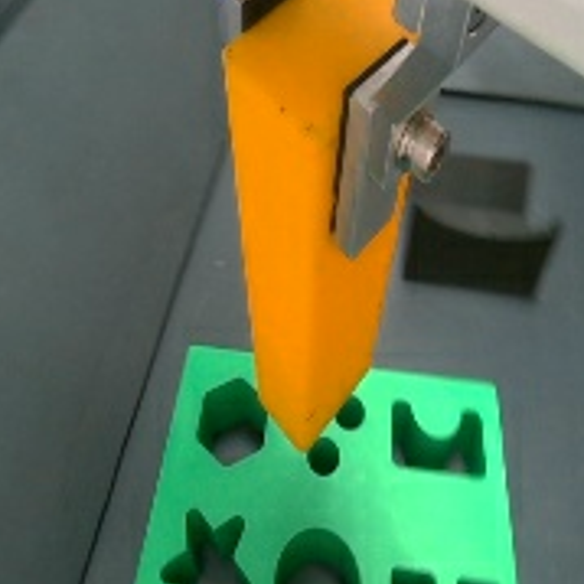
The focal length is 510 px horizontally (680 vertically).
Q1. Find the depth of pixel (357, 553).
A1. Approx. 32.0 centimetres.

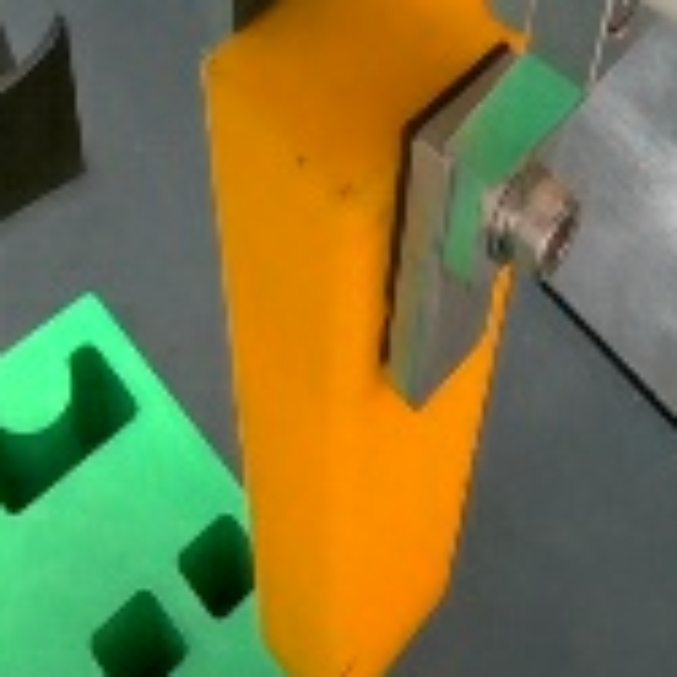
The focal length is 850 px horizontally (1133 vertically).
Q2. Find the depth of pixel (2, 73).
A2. Approx. 50.9 centimetres.

